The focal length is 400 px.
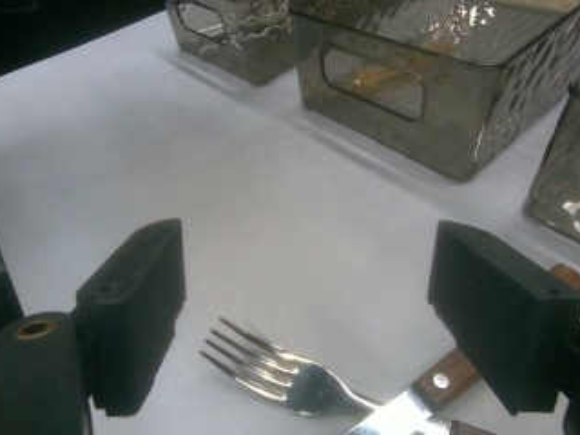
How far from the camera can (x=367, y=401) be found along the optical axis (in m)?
0.166

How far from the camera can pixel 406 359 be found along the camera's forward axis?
7.03 inches

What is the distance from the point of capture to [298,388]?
17.3cm

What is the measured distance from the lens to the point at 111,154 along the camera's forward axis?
0.313 meters

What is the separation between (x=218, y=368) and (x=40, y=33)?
3.825 ft

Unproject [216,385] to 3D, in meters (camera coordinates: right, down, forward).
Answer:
(-0.034, 0.077, 0.180)

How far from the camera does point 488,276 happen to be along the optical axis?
7.8 cm

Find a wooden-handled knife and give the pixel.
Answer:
(434, 381)

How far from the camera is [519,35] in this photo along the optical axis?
0.360m

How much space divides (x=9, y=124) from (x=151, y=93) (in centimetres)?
14.1

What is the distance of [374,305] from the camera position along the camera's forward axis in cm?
19.9

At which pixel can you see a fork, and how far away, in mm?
(278,372), 179 mm

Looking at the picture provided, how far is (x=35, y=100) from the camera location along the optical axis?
39.3cm

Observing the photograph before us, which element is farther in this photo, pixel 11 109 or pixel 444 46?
pixel 11 109

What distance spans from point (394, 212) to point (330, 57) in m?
0.117

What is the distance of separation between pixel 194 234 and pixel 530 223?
193mm

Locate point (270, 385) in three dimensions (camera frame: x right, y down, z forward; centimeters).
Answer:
(-0.9, 7.5, 17.6)

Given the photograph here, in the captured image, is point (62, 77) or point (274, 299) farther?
point (62, 77)

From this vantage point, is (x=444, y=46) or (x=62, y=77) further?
(x=62, y=77)
